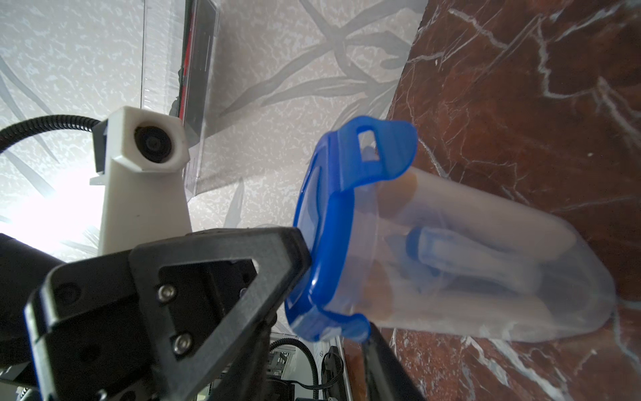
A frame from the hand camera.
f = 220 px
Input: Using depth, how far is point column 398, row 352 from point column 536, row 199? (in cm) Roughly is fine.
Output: Looks like 19cm.
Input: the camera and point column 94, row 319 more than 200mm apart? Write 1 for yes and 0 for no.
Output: 0
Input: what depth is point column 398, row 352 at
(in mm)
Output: About 243mm from the camera.
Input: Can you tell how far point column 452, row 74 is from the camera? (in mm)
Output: Point column 452, row 74 sits about 256mm away.
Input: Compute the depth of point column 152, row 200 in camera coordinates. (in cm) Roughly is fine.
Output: It's roughly 13cm from the lens.
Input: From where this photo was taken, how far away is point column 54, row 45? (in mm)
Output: The depth is 389mm.
